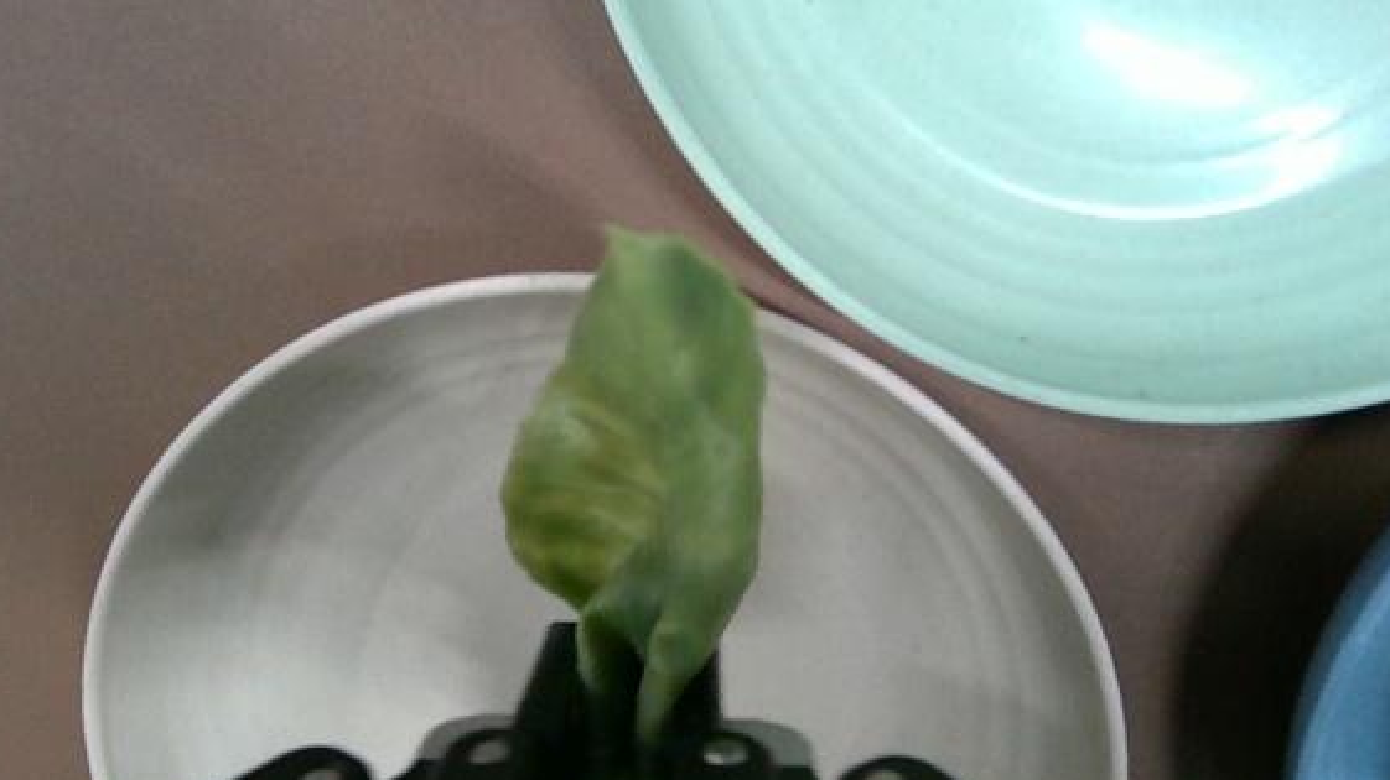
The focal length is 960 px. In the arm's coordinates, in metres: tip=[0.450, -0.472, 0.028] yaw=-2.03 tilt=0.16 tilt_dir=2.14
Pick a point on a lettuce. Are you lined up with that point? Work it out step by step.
Lettuce: pixel (642, 461)
Where the gripper would land: (631, 710)
Error right in the image ≈ 0.006 m
Error up in the image ≈ 0.051 m
Image right, in the arm's axes = (cos(yaw), sin(yaw)) = (cos(-2.03), sin(-2.03)) = (-0.443, -0.896)
Image up, in the arm's axes = (-sin(yaw), cos(yaw)) = (0.896, -0.443)
Move = error right × image right + error up × image up = 0.006 × (-0.443, -0.896) + 0.051 × (0.896, -0.443) = (0.043, -0.028) m
Target = tip + move = (0.450, -0.472) + (0.043, -0.028) = (0.493, -0.500) m
Distance to move = √(0.043² + (-0.028)²) = 0.051 m
Lined up (within 0.02 m)? 0.051 ≥ 0.02, so no
